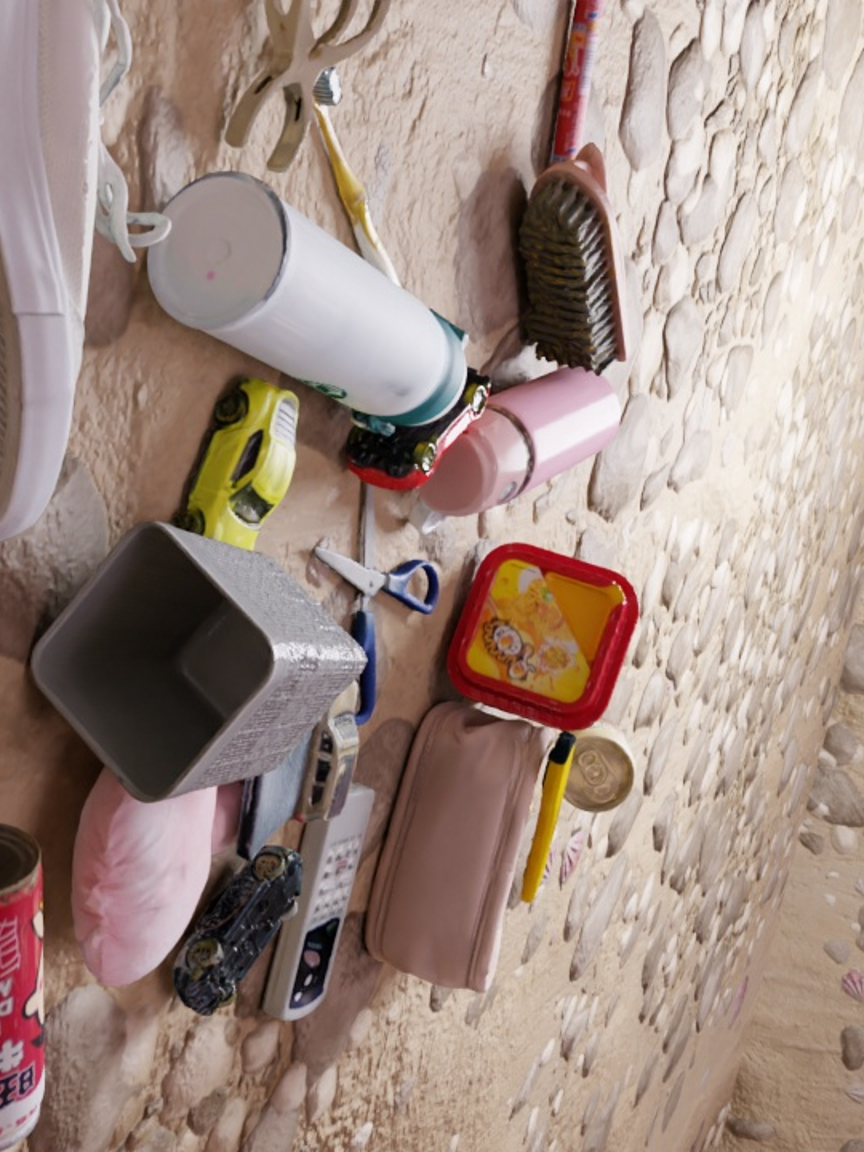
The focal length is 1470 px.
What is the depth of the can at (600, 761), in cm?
108.0
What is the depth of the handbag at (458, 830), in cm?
109.0
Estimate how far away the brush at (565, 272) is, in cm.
95.2
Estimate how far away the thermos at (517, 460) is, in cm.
94.4
